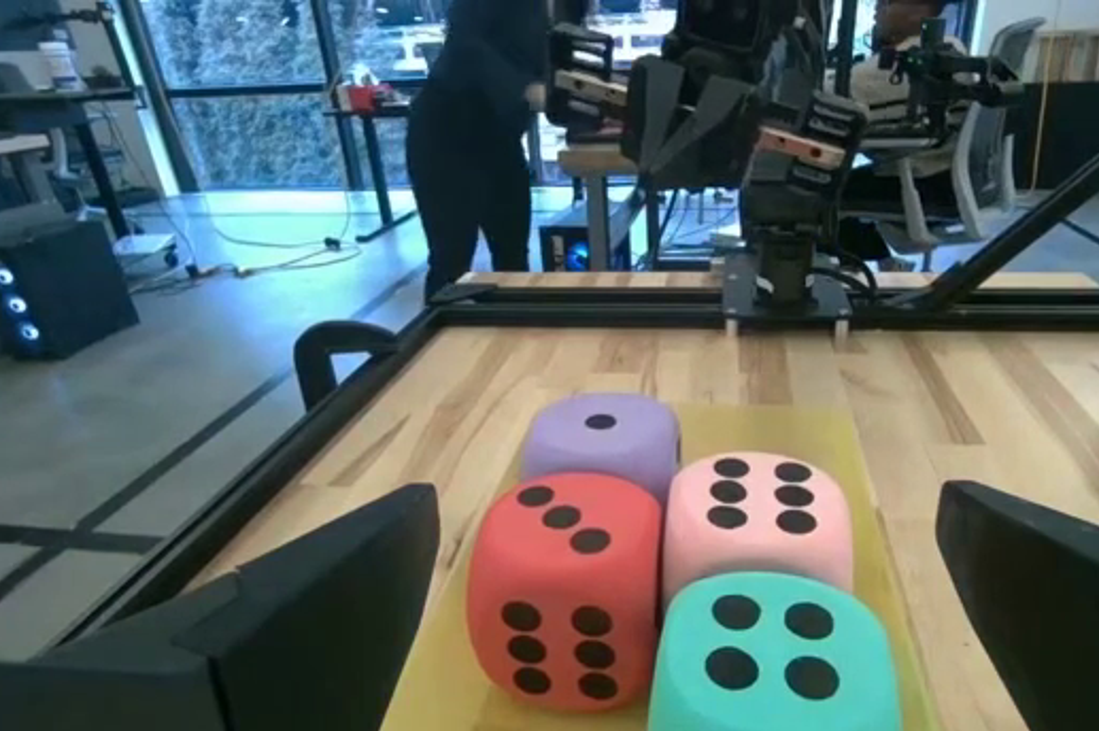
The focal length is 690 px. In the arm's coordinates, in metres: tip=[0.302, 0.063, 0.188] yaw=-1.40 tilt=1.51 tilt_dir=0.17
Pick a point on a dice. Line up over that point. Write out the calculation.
Dice: pixel (774, 693)
Spot straight below the gripper: below the image
Offset right in the image ~ 0.026 m
Offset up in the image ~ 0.067 m
Image right, in the arm's axes = (cos(yaw), sin(yaw)) = (cos(-1.40), sin(-1.40)) = (0.170, -0.985)
Image up, in the arm's axes = (-sin(yaw), cos(yaw)) = (0.985, 0.170)
Move = offset right * image right + offset up * image up = 0.026 * (0.170, -0.985) + 0.067 * (0.985, 0.170) = (0.070, -0.014) m
New position = tip + move = (0.302, 0.063) + (0.070, -0.014) = (0.372, 0.049) m
Distance to move = sqrt(0.070**2 + (-0.014)**2) = 0.071 m
Lined up before moving (within 0.02 m)? 0.071 >= 0.02, so no
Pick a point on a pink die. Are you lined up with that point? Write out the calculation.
Pink die: pixel (755, 517)
Spot straight below the gripper: below the image
Offset right in the image ~ 0.034 m
Offset up in the image ~ 0.157 m
Image right, in the arm's axes = (cos(yaw), sin(yaw)) = (cos(-1.40), sin(-1.40)) = (0.170, -0.985)
Image up, in the arm's axes = (-sin(yaw), cos(yaw)) = (0.985, 0.170)
Move = offset right * image right + offset up * image up = 0.034 * (0.170, -0.985) + 0.157 * (0.985, 0.170) = (0.160, -0.007) m
New position = tip + move = (0.302, 0.063) + (0.160, -0.007) = (0.462, 0.056) m
Distance to move = sqrt(0.160**2 + (-0.007)**2) = 0.160 m
Lined up (within 0.02 m)? 0.160 >= 0.02, so no
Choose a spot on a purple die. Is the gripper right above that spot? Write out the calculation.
Purple die: pixel (604, 434)
Spot straight below the gripper: below the image
Offset right in the image ~ -0.034 m
Offset up in the image ~ 0.232 m
Image right, in the arm's axes = (cos(yaw), sin(yaw)) = (cos(-1.40), sin(-1.40)) = (0.170, -0.985)
Image up, in the arm's axes = (-sin(yaw), cos(yaw)) = (0.985, 0.170)
Move = offset right * image right + offset up * image up = -0.034 * (0.170, -0.985) + 0.232 * (0.985, 0.170) = (0.223, 0.073) m
New position = tip + move = (0.302, 0.063) + (0.223, 0.073) = (0.525, 0.136) m
Distance to move = sqrt(0.223**2 + 0.073**2) = 0.235 m
Lined up (within 0.02 m)? 0.235 >= 0.02, so no
